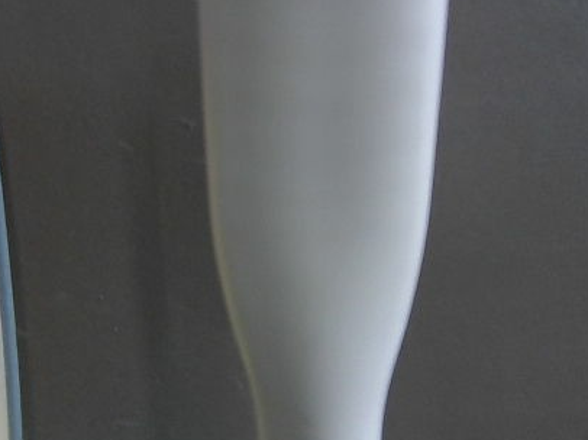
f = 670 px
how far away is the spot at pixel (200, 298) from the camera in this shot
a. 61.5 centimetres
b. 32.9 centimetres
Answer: b
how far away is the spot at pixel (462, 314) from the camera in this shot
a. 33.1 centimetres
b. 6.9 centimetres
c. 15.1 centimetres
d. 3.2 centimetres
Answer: a
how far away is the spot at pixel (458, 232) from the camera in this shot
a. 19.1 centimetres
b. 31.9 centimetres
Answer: b
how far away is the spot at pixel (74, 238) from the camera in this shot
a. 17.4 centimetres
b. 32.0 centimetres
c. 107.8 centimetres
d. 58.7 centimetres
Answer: b
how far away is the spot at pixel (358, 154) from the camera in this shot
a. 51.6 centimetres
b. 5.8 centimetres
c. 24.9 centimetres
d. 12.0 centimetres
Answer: d
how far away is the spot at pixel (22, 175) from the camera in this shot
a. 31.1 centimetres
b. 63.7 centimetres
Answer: a
